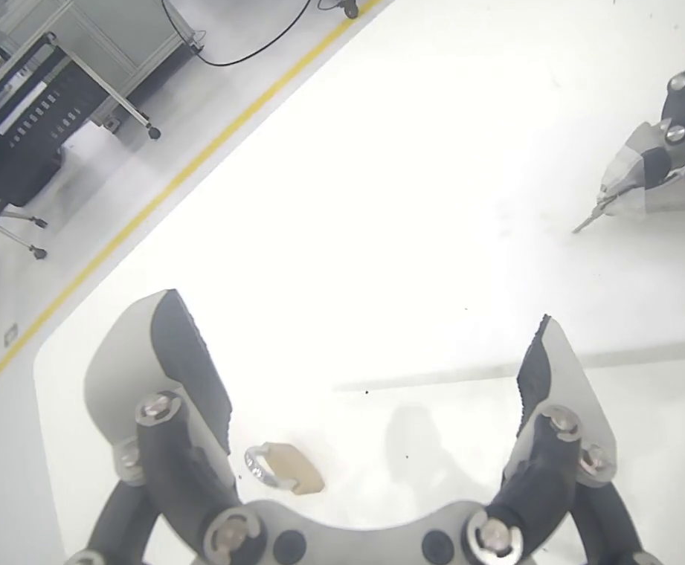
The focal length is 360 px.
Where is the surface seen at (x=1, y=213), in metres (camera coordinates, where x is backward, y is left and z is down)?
(-2.435, 2.287, -0.462)

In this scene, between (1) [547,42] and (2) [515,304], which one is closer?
(2) [515,304]

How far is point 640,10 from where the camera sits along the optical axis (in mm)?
322

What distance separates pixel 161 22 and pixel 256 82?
1071 mm

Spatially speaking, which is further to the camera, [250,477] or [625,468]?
[250,477]

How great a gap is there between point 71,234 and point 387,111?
2.691 meters

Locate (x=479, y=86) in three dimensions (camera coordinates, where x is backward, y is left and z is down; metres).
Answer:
(-0.361, -0.140, -0.201)

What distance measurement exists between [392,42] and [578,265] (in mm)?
379

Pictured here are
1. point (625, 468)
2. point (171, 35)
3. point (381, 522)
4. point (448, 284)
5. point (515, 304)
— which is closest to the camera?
point (625, 468)

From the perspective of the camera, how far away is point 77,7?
2277 mm

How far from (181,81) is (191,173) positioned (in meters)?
1.148

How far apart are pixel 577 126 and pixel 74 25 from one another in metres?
3.163

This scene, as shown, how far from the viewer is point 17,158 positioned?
2159 mm

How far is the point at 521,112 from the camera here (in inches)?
12.78

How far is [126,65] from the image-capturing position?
2.603 metres

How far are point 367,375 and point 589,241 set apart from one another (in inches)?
7.59

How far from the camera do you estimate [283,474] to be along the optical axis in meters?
0.240

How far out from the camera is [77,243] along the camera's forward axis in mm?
2293

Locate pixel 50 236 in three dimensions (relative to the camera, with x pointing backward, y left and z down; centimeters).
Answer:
(-254.3, 202.3, -31.6)

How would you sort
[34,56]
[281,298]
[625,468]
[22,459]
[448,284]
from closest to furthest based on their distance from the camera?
[625,468] → [448,284] → [281,298] → [22,459] → [34,56]

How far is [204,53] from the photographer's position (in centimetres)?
273.4

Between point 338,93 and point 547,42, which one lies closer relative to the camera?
point 547,42

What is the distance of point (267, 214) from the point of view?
0.410 meters
